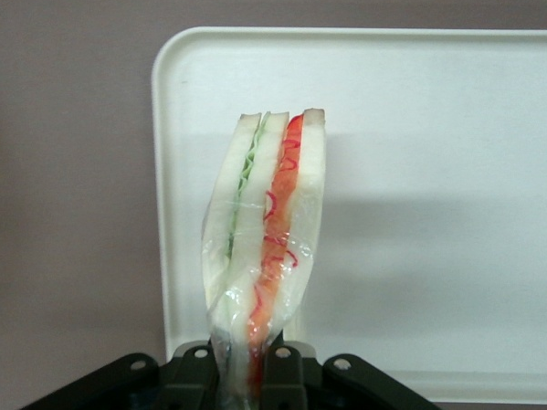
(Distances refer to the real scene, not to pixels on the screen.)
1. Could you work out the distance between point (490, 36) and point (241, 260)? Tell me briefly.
Roughly 22.0cm in a straight line.
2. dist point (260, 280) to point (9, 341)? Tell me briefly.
Around 27.4cm, point to point.
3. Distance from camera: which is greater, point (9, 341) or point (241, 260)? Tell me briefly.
That's point (9, 341).
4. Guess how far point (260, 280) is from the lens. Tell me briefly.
12.5cm from the camera.
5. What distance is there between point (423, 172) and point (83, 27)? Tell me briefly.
Looks like 25.1cm.
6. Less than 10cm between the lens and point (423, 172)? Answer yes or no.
No.
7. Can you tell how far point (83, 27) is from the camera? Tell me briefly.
Depth: 24.0cm.
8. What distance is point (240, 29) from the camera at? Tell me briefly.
Its depth is about 22.8cm.
